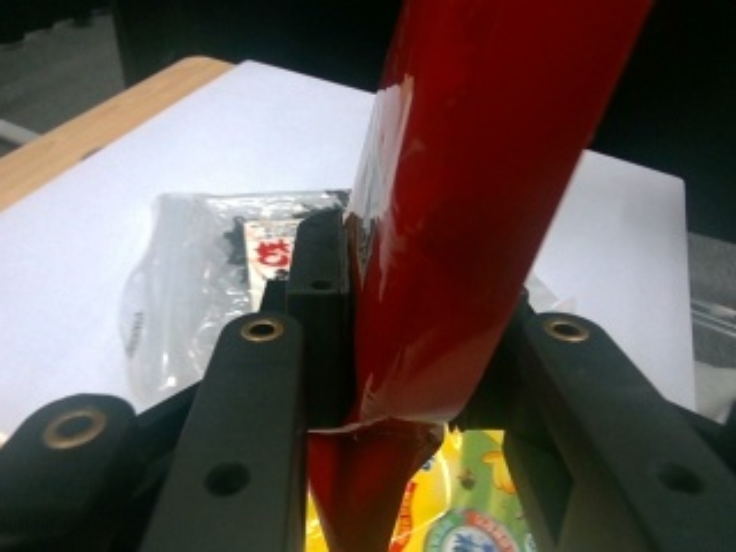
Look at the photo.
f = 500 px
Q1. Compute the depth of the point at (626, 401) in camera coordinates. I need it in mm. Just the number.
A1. 63

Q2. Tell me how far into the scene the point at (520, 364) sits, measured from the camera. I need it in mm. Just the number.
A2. 79

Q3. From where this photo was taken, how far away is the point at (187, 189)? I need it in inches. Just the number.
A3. 16.4

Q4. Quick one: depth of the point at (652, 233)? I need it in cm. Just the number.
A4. 43.3

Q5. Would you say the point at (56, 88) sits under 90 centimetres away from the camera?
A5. No

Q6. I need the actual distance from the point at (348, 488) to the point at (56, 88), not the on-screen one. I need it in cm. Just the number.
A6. 223.4

